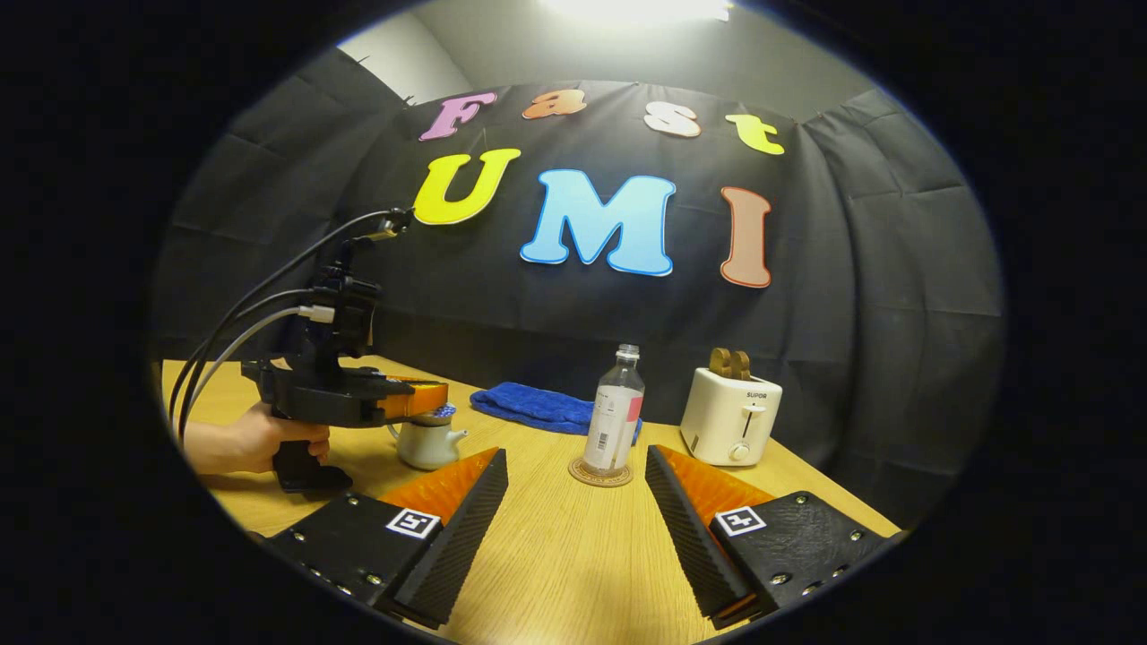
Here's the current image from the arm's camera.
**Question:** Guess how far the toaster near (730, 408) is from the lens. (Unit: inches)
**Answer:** 14.0in

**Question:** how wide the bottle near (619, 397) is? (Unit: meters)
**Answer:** 0.053m

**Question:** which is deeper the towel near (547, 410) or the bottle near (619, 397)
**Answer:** The towel

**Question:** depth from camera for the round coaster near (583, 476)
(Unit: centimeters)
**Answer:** 31.5cm

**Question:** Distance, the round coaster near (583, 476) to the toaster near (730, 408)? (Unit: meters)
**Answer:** 0.234m

